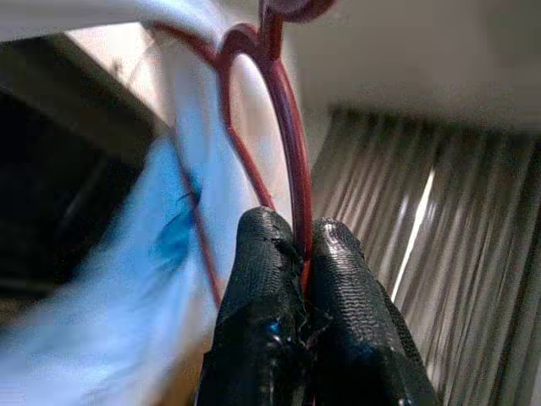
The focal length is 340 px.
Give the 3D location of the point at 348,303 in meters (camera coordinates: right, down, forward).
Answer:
(0.014, 0.019, 0.063)

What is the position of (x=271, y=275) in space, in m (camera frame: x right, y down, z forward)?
(0.000, 0.014, 0.064)

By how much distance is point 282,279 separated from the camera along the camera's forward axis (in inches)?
2.49

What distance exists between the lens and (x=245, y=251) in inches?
2.85

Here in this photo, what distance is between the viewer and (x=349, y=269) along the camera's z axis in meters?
0.07

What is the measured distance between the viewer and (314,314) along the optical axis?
64mm

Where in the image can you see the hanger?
[284, 128]

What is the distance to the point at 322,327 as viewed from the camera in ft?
0.20

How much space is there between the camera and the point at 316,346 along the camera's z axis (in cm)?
6.1

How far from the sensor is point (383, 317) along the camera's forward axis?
6.2 cm

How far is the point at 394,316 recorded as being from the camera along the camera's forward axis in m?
0.07

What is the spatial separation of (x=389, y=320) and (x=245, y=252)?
3.0cm
